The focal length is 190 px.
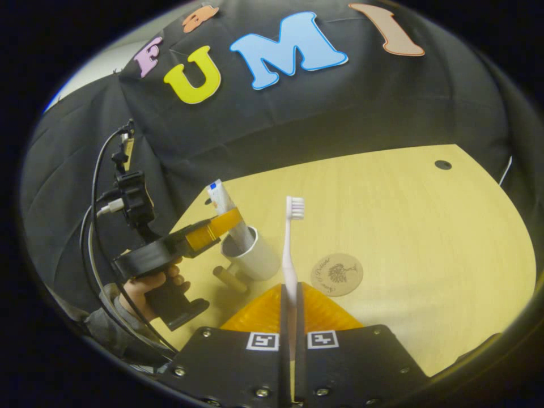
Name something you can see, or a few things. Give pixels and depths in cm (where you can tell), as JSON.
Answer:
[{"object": "white toothbrush", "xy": [288, 249]}, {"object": "pale wooden table", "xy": [426, 226], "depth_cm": 22.8}, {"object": "white cup", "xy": [254, 259], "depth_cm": 24.5}, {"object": "round cork coaster", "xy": [336, 273], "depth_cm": 23.8}]

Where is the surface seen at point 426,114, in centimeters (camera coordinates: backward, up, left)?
(-33.7, 32.4, -46.1)

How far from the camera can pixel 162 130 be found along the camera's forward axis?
777mm

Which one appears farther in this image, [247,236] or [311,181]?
[311,181]

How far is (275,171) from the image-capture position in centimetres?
63.4

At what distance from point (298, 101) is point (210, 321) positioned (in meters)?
0.697

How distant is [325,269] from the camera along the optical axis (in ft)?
0.827

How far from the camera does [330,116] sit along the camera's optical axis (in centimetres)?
50.0

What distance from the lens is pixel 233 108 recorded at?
0.607 meters

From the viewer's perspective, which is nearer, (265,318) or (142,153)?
(265,318)

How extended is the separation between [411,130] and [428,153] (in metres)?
0.099

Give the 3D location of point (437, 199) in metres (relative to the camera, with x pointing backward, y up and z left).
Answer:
(-0.257, 0.015, -0.335)

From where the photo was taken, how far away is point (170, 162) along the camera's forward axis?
3.045 ft

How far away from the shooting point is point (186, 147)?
809mm

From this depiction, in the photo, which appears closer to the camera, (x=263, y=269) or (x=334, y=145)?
(x=263, y=269)

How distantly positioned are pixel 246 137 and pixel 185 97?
39.2cm

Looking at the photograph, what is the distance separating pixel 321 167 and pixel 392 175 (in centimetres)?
22.7

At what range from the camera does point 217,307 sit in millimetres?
271
